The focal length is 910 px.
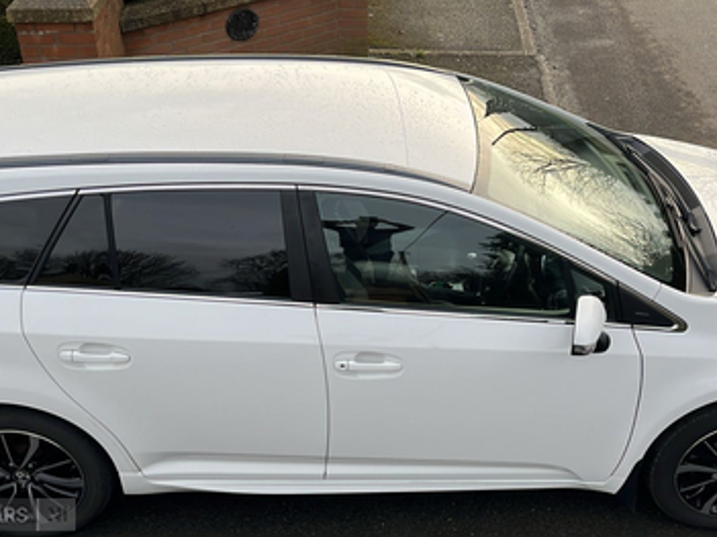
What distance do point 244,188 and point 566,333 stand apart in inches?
48.6

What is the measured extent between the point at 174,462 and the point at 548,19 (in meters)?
7.63

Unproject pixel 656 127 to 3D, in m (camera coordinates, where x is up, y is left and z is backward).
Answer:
(1.16, -2.44, -7.33)

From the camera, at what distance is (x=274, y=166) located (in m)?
3.16

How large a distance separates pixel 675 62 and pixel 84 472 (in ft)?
23.4

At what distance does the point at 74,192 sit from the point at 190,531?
1.46 m

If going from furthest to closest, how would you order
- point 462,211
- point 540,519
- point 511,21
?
1. point 511,21
2. point 540,519
3. point 462,211

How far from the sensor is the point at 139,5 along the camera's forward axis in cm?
692

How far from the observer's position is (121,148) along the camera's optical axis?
10.7 ft

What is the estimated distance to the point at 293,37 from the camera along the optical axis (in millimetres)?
7905

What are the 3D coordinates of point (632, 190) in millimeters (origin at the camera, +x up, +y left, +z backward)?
(329, -1158, -3785)

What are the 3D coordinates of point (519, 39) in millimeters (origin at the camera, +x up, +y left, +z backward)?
(2272, -1605, -8967)

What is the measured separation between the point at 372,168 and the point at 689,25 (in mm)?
7655

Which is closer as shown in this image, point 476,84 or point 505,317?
point 505,317

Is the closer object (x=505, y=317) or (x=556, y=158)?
(x=505, y=317)

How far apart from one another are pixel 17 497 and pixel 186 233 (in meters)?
1.33

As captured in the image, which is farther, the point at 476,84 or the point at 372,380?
the point at 476,84

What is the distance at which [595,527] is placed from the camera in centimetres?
366

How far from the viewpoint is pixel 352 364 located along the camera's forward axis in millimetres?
3189

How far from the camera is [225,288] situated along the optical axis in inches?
127

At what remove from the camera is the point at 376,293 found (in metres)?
3.20

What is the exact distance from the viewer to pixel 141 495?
3.77 metres

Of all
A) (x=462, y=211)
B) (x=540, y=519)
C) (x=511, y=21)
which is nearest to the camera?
(x=462, y=211)
